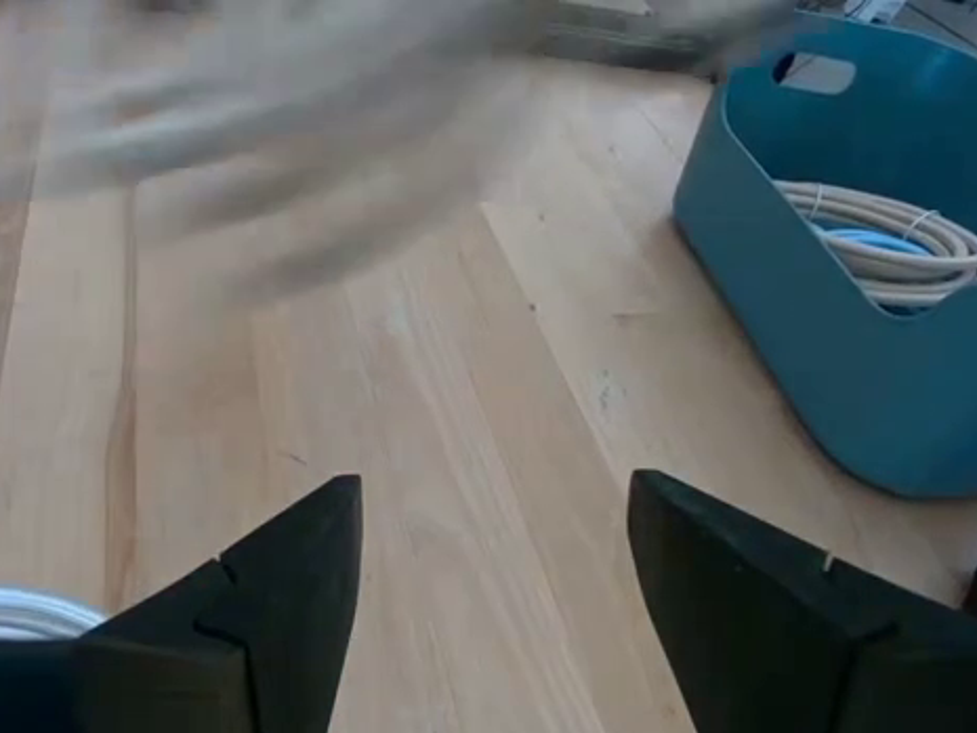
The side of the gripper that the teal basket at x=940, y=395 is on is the right.
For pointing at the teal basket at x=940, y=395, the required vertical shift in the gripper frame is down.
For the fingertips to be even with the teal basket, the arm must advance 6.1 in.
